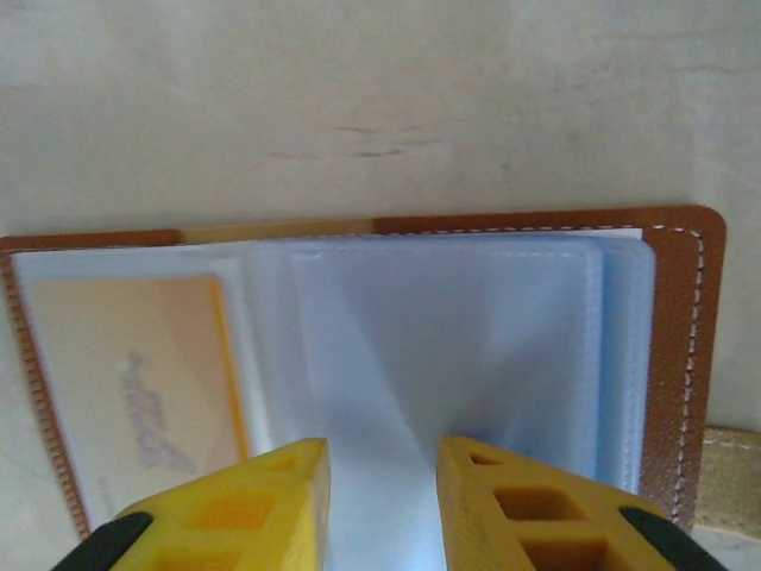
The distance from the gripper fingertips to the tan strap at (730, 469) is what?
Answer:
6.4 cm.
